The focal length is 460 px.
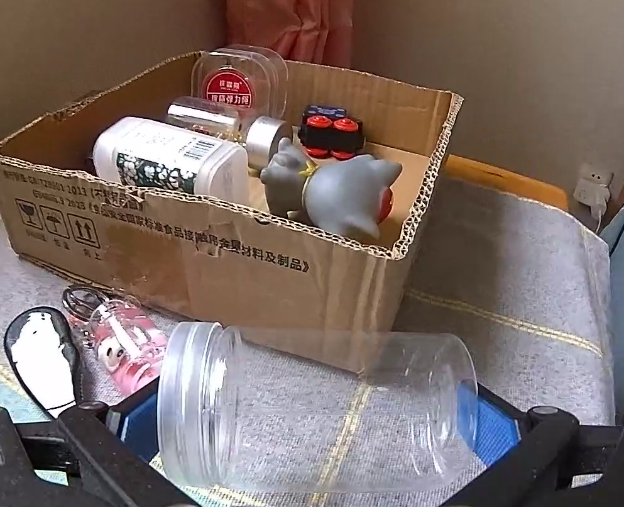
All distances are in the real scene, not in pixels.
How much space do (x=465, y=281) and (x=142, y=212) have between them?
197mm

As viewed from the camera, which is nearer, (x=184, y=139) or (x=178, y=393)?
(x=178, y=393)

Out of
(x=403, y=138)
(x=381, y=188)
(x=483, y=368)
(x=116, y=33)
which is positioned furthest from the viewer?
(x=116, y=33)

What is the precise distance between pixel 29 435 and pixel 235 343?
56 millimetres

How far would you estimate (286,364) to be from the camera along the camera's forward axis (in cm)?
11.4

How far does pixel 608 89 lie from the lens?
870mm

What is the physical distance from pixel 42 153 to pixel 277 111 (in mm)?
189

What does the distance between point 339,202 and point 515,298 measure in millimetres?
132

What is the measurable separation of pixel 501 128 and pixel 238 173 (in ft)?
3.171

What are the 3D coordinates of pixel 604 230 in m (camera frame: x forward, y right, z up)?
(0.868, 0.627, 0.056)

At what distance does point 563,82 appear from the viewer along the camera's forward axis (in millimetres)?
912

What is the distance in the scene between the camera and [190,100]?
337 mm

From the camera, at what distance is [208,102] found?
1.103 ft

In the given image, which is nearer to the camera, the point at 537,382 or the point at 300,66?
the point at 537,382

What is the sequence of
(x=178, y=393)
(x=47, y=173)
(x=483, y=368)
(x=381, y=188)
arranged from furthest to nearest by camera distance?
(x=381, y=188)
(x=483, y=368)
(x=47, y=173)
(x=178, y=393)

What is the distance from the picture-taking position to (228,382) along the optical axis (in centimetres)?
10.7

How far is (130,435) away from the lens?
10.1 centimetres

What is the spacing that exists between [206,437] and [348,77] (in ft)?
1.128

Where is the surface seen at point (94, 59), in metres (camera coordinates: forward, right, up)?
(0.582, -0.312, 0.281)

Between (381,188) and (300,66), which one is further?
(300,66)

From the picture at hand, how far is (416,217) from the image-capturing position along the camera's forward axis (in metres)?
0.200

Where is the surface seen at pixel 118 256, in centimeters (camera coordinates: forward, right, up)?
(22.9, -10.0, -0.1)

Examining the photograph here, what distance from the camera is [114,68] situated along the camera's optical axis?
0.629 metres
